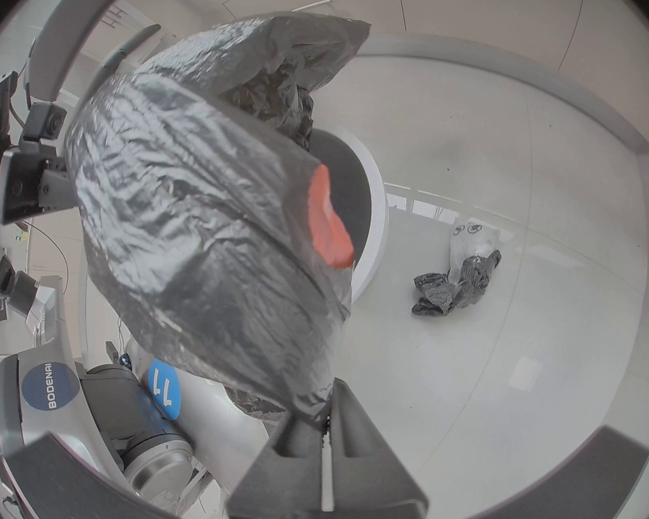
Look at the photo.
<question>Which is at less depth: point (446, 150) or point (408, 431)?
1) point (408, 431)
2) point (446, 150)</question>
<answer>1</answer>
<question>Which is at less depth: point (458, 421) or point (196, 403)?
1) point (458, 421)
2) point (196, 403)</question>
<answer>2</answer>
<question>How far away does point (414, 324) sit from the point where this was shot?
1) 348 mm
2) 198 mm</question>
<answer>1</answer>
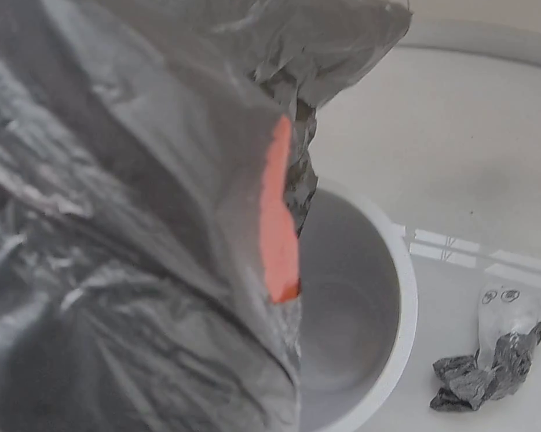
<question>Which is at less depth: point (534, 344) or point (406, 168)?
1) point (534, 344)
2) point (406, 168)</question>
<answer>1</answer>
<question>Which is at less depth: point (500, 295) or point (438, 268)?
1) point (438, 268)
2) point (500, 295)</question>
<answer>2</answer>
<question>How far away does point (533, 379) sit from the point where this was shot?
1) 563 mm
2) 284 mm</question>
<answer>2</answer>
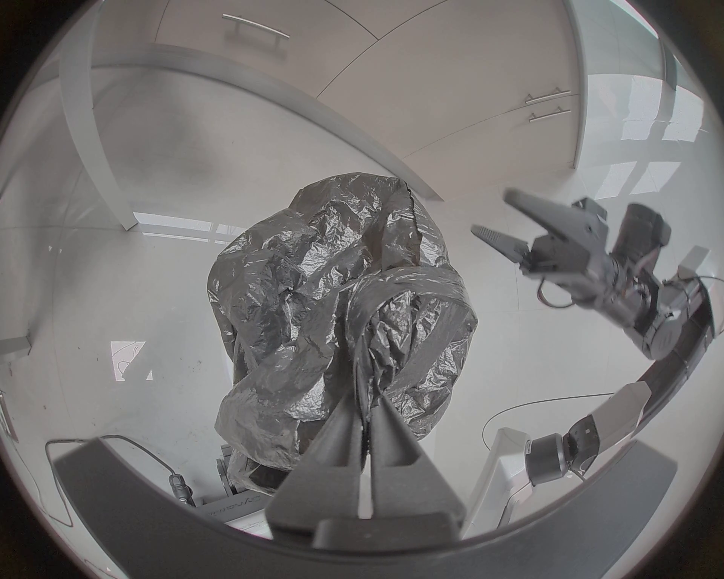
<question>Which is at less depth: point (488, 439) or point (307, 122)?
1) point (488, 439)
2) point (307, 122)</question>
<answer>2</answer>
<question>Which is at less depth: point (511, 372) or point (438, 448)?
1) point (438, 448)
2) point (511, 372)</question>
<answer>2</answer>
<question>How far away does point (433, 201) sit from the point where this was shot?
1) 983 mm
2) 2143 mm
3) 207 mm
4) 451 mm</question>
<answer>1</answer>
